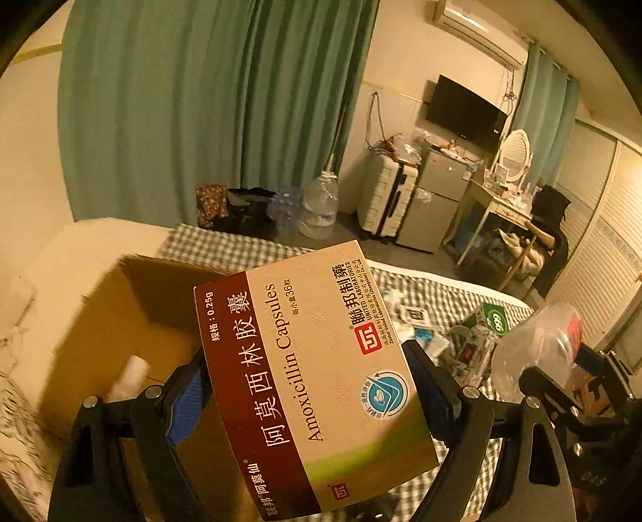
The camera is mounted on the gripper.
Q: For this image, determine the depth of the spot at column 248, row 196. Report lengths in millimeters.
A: 1984 millimeters.
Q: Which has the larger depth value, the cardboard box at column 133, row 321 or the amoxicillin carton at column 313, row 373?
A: The cardboard box.
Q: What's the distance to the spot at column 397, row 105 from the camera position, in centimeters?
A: 150.5 centimeters.
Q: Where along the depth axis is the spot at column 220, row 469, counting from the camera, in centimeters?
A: 21.7 centimeters.
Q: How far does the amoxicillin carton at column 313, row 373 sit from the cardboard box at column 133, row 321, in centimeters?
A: 34.7 centimeters.
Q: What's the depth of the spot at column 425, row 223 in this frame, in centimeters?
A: 171.3 centimeters.
